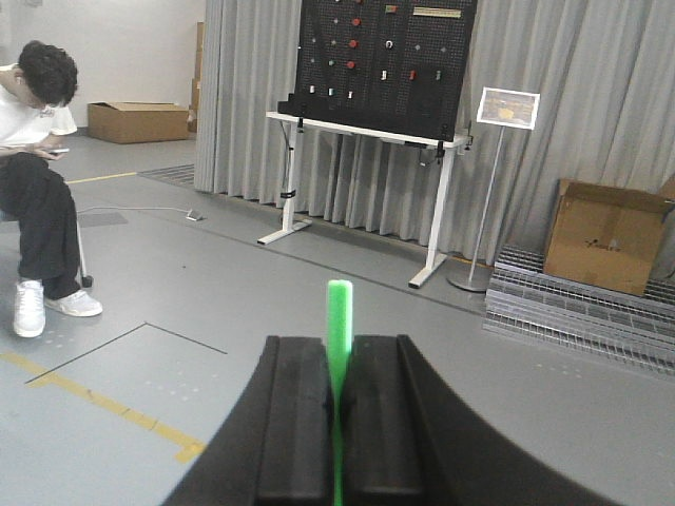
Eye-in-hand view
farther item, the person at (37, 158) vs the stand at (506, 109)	stand
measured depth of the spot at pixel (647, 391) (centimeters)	219.0
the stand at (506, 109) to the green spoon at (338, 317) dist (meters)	2.878
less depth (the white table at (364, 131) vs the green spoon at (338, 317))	green spoon
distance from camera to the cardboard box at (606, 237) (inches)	104.3
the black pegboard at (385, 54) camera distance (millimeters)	2799
